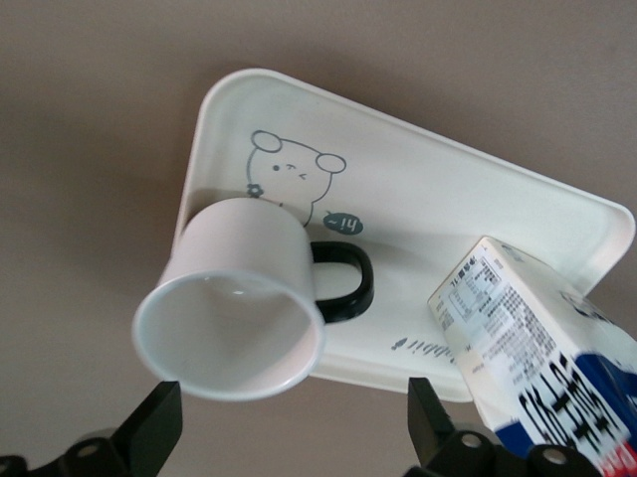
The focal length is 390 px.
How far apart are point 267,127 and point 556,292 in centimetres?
20.2

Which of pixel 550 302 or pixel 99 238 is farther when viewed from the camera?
pixel 99 238

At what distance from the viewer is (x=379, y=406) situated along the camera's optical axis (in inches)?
14.91

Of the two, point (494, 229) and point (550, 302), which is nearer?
point (550, 302)

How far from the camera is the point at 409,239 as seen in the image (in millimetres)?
276

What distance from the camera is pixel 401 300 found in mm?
307

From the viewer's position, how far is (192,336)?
0.770 feet

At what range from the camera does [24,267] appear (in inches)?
10.62

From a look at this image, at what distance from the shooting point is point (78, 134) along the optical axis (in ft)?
0.734

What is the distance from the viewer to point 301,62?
0.692ft

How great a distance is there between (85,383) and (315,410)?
0.687 feet

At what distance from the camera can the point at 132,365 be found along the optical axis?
0.328 m

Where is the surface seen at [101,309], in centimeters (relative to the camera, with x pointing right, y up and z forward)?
(-16.9, -5.1, 29.4)

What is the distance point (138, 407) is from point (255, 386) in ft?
0.337

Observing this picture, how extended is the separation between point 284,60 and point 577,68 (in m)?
0.168

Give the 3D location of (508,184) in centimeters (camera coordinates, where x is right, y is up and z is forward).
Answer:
(12.5, 3.9, 25.6)

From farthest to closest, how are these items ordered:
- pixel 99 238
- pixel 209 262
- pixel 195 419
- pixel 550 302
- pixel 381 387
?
pixel 195 419
pixel 381 387
pixel 99 238
pixel 550 302
pixel 209 262
